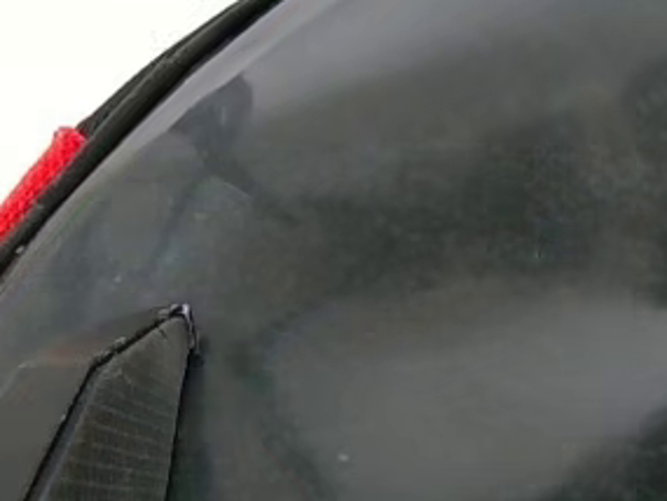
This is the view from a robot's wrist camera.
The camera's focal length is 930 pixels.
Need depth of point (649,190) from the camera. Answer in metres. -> ~0.110 m.
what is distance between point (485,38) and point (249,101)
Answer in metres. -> ~0.032 m.
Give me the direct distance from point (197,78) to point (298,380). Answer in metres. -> ~0.045 m.
